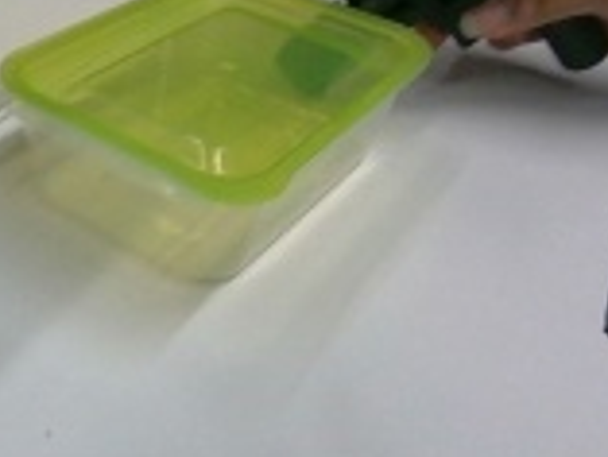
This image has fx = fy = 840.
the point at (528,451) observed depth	10.1 inches.
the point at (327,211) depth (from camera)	12.9 inches.
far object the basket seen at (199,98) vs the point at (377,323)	The basket seen at (199,98).
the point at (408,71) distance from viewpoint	12.7 inches.
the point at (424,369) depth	10.7 inches.
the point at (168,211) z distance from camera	10.9 inches.
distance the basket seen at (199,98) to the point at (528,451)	7.3 inches.
